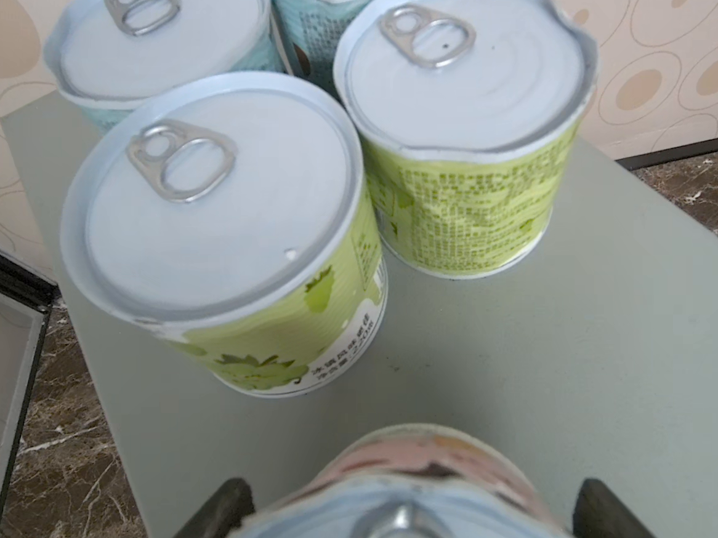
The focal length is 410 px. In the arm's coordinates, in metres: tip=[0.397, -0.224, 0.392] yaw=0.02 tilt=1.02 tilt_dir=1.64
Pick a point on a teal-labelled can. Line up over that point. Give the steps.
Teal-labelled can: pixel (177, 22)
Spot straight below the gripper: (415, 518)
Offset right in the picture ≈ -0.076 m
Offset up in the picture ≈ 0.136 m
Picture right, in the arm's axes = (cos(yaw), sin(yaw)) = (cos(0.02), sin(0.02)) = (1.000, 0.020)
Picture up, in the arm's axes = (-sin(yaw), cos(yaw)) = (-0.020, 1.000)
Move = offset right × picture right + offset up × picture up = -0.076 × (1.000, 0.020) + 0.136 × (-0.020, 1.000) = (-0.079, 0.134) m
New position = tip + move = (0.397, -0.224) + (-0.079, 0.134) = (0.318, -0.090) m
Length of the move = √((-0.079)² + 0.134²) = 0.156 m
Already lined up (within 0.02 m)? 0.156 ≥ 0.02, so no
